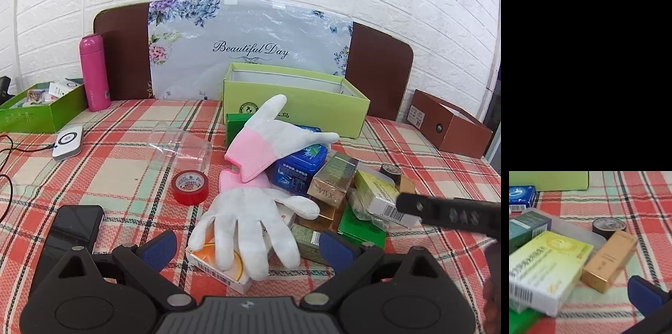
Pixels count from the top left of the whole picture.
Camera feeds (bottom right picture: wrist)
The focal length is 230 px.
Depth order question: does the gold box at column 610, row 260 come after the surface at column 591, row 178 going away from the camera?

no

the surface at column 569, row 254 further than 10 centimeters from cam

yes

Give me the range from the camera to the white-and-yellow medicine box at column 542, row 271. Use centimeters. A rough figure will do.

~20 centimeters

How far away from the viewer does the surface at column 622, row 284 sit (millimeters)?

~261 millimeters

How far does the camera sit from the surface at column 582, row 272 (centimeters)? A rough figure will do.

~25 centimeters

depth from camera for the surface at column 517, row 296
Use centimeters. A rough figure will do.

~19 centimeters

